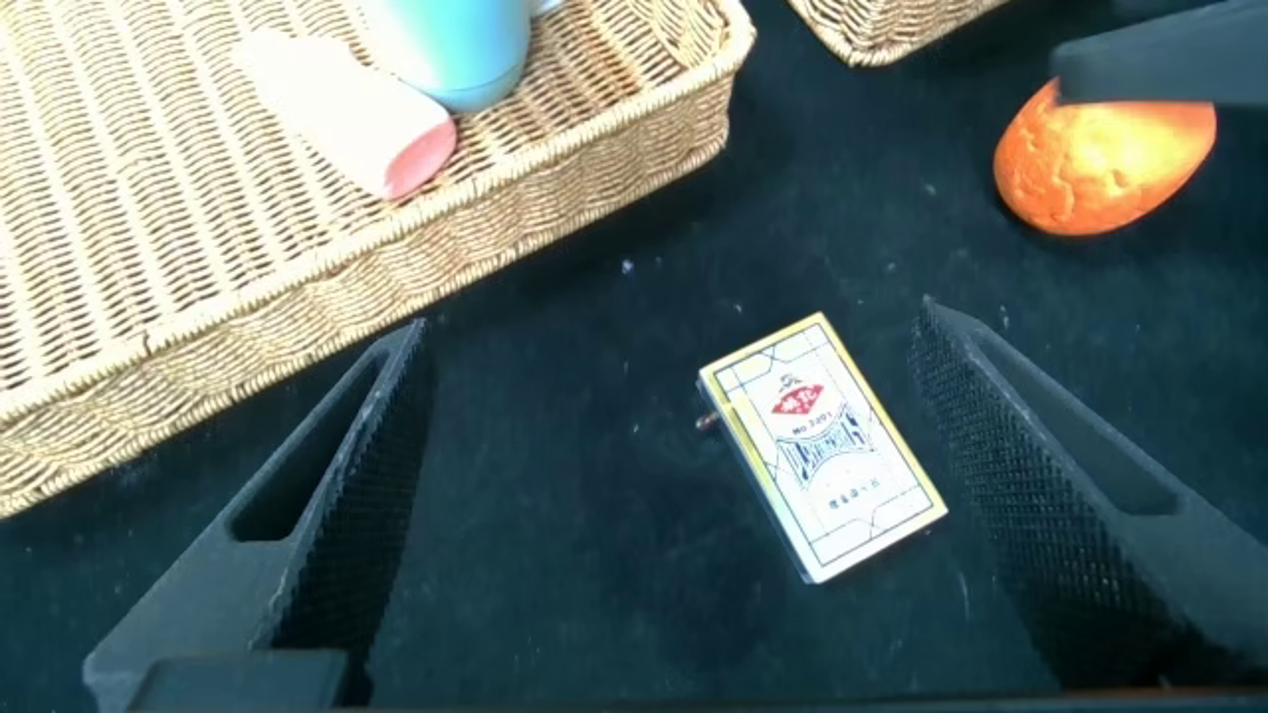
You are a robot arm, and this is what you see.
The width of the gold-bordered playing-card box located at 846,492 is 61 mm.
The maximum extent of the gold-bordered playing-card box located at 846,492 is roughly 95 mm.
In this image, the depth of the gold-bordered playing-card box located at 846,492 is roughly 255 mm.
